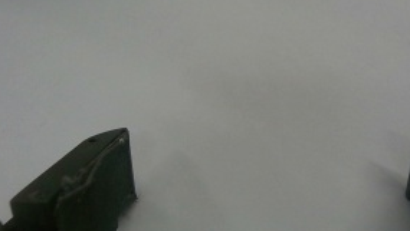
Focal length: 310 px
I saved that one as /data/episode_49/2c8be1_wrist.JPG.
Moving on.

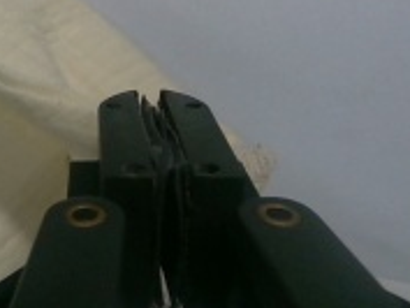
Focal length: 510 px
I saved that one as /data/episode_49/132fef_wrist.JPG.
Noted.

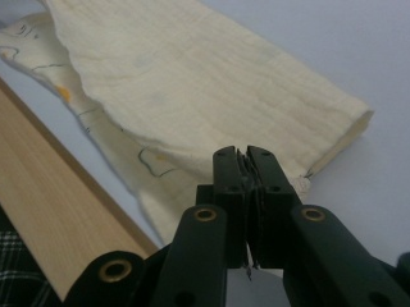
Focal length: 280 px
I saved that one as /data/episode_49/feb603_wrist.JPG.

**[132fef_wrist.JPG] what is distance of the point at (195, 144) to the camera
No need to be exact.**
The point at (195, 144) is at a depth of 0.09 metres.

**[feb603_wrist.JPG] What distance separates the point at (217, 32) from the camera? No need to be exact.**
The estimated depth of the point at (217, 32) from the camera is 0.23 metres.

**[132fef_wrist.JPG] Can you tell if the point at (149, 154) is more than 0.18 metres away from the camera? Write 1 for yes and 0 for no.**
0

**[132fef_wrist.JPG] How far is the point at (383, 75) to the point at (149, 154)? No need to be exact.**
A straight line from the point at (383, 75) to the point at (149, 154) would be 0.15 metres long.

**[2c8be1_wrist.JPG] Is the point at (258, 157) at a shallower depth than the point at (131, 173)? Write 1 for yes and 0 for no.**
0

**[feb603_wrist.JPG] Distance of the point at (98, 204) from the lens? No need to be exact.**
Measured from the camera, the point at (98, 204) is 0.18 metres away.

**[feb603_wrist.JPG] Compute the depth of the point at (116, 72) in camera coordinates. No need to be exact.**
The point at (116, 72) sits 0.22 metres from the camera.

